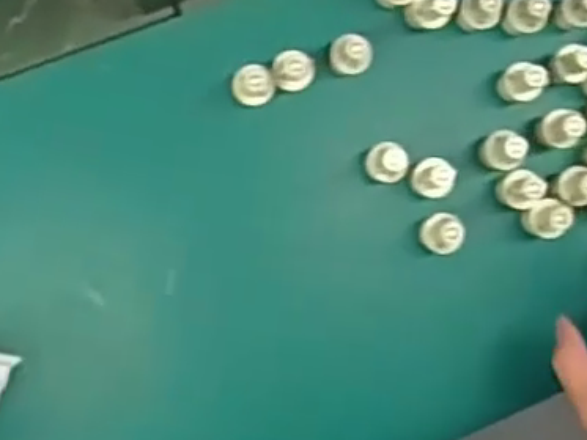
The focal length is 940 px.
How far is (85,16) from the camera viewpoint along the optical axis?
1.850ft

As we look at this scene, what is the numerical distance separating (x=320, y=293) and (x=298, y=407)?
0.240 feet

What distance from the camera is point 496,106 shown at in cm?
59.4

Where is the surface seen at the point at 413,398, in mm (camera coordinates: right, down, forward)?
(76, 112, 602)

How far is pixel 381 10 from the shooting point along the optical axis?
1.912ft

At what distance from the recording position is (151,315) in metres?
0.597

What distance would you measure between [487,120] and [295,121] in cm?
12.4

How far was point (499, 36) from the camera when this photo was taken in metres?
0.592

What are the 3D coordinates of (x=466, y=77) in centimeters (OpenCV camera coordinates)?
(11.1, -9.1, 59.3)

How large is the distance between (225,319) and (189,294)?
0.092ft

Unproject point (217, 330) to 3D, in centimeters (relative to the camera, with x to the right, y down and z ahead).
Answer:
(-4.7, 6.9, 60.5)

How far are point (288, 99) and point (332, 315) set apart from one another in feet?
0.458

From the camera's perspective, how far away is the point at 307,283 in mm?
604

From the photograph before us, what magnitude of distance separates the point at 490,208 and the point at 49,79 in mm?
283

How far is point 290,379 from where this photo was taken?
0.608 meters

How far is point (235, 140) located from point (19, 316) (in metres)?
0.166

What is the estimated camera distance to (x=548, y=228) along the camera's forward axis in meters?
0.559

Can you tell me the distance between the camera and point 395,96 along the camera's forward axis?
59.1cm
